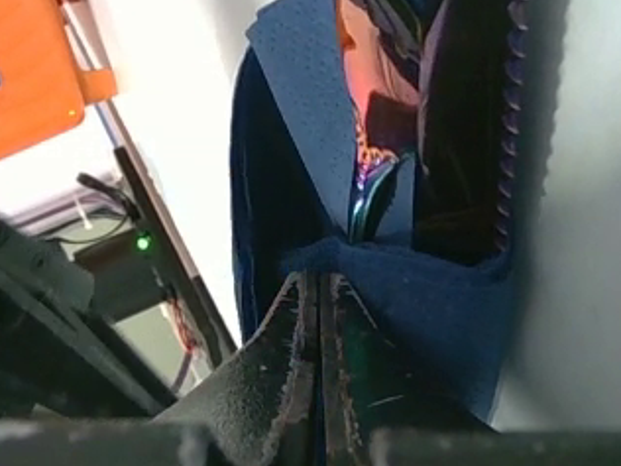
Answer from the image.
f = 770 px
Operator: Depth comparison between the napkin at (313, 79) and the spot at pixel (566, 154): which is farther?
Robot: napkin at (313, 79)
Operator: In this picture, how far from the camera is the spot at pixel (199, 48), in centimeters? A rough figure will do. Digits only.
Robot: 23
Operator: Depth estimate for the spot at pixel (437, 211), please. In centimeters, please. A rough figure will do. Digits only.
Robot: 10
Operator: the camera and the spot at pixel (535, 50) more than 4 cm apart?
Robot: Yes
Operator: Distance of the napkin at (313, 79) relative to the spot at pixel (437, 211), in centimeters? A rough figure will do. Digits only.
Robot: 4
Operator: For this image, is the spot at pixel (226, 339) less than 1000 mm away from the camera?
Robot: Yes
